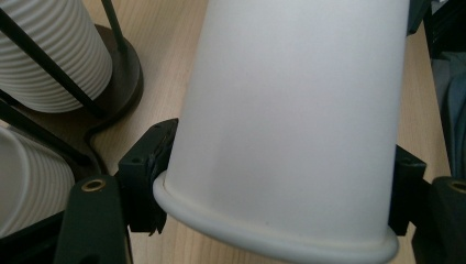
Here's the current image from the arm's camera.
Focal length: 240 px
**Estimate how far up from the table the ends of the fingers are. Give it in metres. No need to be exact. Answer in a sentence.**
I'd estimate 0.08 meters.

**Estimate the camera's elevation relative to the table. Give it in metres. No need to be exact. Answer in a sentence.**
It's 0.19 meters up.

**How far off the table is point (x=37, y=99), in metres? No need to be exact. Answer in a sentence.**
It's 0.03 meters up.

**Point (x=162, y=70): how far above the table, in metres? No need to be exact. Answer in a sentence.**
It's 0.00 meters up.

